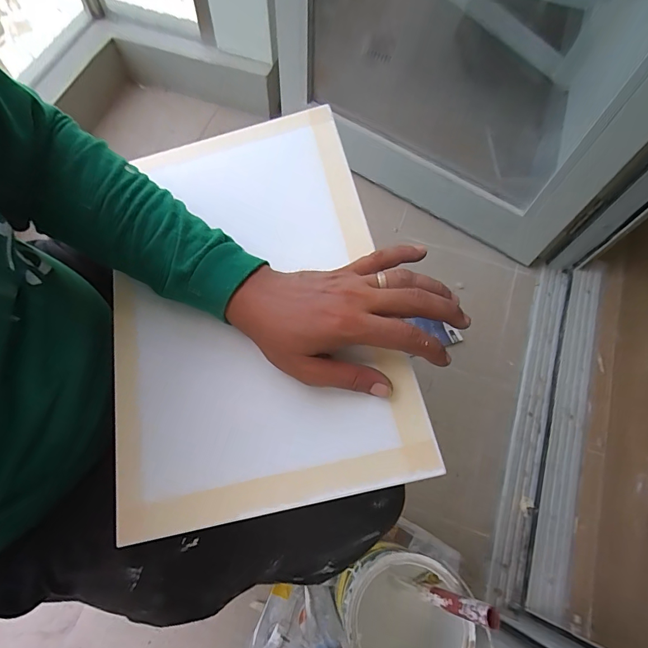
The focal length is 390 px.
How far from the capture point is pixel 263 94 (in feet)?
3.580

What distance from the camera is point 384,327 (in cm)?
29.0

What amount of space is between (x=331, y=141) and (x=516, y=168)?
851mm

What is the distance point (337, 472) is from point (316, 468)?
1.7 centimetres

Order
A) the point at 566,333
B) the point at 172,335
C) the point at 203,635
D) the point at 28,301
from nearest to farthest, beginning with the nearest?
the point at 28,301 < the point at 172,335 < the point at 203,635 < the point at 566,333

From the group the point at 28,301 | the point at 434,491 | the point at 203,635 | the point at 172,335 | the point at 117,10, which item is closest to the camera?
the point at 28,301

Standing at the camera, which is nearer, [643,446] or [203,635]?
[203,635]

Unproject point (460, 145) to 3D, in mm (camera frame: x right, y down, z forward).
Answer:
(388, -506, 1157)

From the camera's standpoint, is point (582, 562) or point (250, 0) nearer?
point (582, 562)

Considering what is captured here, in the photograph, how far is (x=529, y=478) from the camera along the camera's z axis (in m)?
0.763

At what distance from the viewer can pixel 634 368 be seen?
0.820m

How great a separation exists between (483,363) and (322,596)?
0.563m

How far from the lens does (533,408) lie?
819 millimetres

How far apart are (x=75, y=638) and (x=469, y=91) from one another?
1.564 meters

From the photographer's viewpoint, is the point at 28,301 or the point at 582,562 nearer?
the point at 28,301

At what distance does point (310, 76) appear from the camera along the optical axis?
0.960 m

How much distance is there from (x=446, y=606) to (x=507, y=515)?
12.05 inches

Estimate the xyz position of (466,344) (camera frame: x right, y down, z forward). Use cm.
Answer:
(31.8, 4.8, 88.6)

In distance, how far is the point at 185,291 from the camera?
0.322m

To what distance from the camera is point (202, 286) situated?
12.58 inches

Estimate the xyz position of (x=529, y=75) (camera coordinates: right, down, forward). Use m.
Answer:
(0.535, -0.647, 1.078)

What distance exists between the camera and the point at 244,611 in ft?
2.129

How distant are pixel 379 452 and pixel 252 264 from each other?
183 mm
